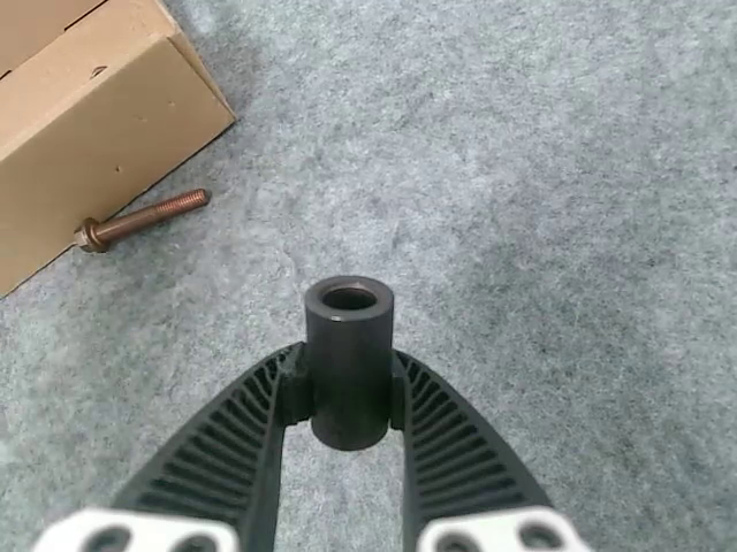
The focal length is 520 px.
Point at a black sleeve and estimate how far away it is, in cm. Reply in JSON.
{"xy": [348, 334], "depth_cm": 11.1}
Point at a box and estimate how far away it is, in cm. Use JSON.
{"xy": [82, 115], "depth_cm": 25.0}
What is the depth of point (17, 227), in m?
0.28
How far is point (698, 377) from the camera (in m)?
0.20
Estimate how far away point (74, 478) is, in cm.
24.9
